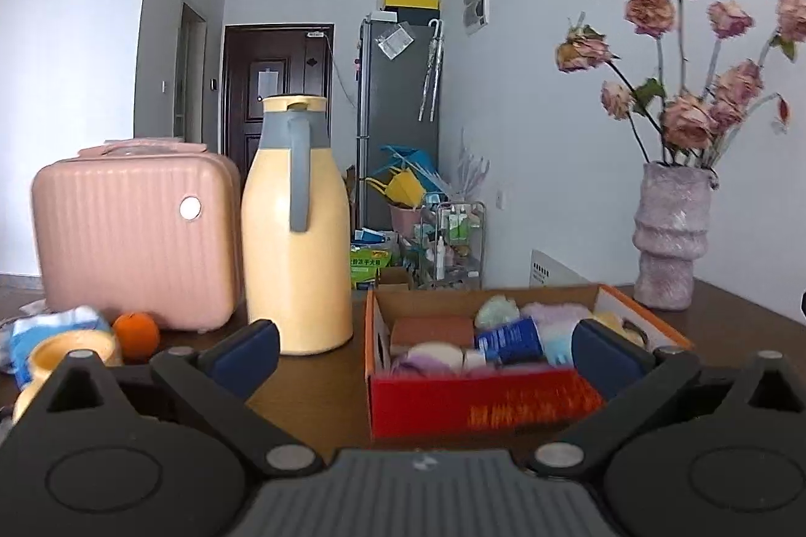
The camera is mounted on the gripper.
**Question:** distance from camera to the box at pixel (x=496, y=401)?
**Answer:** 381 mm

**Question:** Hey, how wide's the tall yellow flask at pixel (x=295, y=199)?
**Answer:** 132 mm

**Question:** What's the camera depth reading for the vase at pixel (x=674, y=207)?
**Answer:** 658 mm

